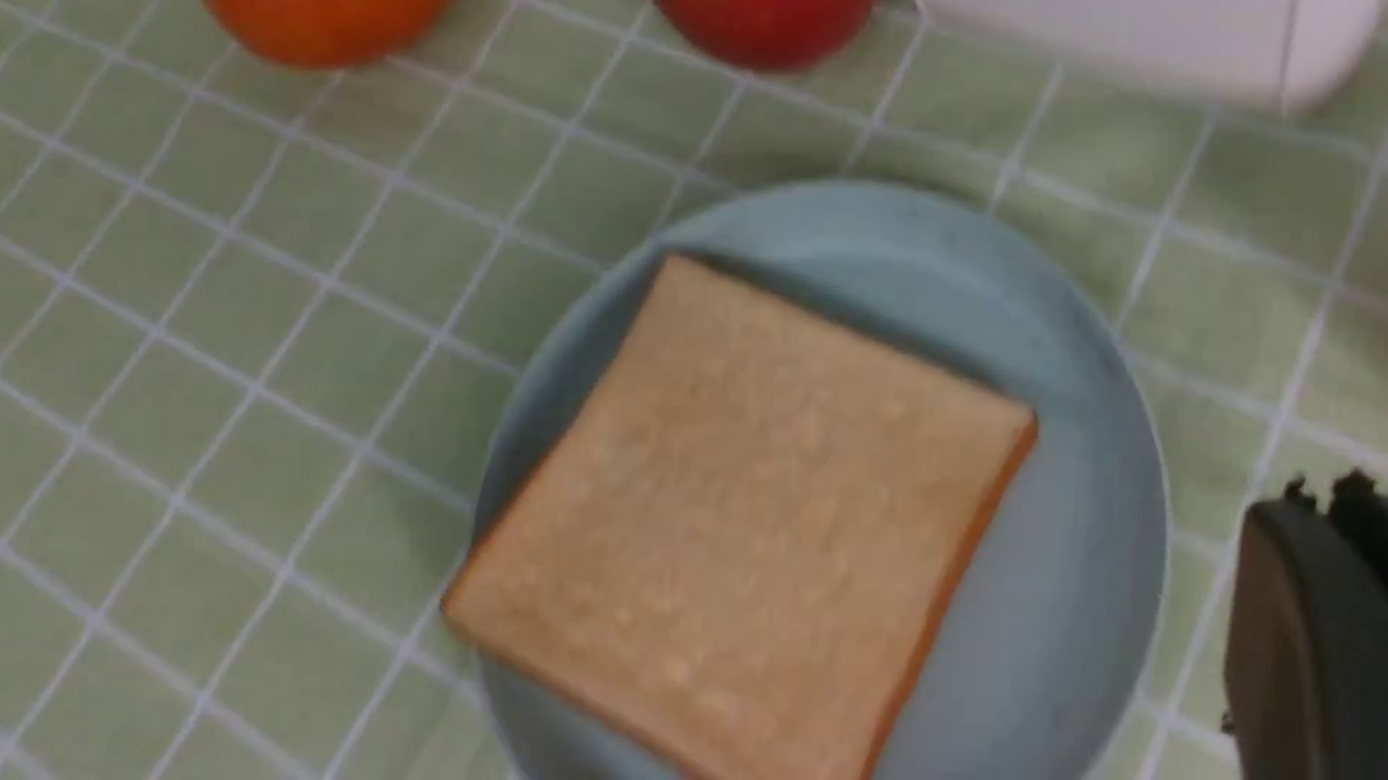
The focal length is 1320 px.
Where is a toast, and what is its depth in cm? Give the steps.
Pixel: (709, 580)
Endpoints: (556, 444), (936, 630)
Apparent span = √((936 − 556)² + (630 − 444)²) = 423 px
Physical span ≈ 11.3 cm
Depth = focal length × physical span / apparent span = 1320 × 11.3 / 423 = 35.3 cm
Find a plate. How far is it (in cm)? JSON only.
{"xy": [876, 252], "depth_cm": 39.1}
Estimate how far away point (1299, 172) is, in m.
0.38
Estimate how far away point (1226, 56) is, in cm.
34.5
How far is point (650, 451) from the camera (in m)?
0.34
